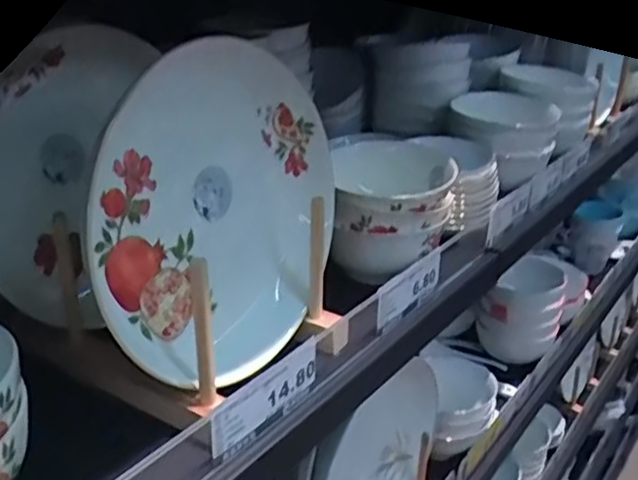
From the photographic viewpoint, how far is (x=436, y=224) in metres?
0.51

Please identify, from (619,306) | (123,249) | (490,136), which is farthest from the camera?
(619,306)

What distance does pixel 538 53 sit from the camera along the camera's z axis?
2.895ft

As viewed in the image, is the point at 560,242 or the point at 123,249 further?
the point at 560,242

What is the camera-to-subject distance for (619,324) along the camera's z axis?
1.38 meters

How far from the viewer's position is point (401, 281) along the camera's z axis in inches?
19.52

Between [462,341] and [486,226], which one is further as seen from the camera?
[462,341]

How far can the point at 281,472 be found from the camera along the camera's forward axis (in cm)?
60.8

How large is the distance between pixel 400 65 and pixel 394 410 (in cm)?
37.4

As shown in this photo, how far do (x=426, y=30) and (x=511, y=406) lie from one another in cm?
49.8

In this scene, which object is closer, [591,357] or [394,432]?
[394,432]

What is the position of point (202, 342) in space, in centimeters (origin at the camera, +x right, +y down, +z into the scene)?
(-6.4, 5.6, 37.1)

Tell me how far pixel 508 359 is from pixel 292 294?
1.781 feet

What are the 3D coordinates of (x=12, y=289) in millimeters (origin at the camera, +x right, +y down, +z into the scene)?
(-202, 33, 447)

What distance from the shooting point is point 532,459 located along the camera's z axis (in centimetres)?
103.7

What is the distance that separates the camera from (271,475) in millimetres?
609

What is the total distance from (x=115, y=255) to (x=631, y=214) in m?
1.06

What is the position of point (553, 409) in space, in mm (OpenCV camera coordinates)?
(399, 289, 1154)

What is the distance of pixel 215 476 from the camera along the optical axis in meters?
0.38

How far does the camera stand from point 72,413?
0.45 metres

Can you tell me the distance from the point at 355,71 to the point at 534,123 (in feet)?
0.70

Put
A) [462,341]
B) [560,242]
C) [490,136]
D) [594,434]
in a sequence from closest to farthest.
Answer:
[490,136]
[462,341]
[560,242]
[594,434]

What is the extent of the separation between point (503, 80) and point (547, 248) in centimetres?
52.7
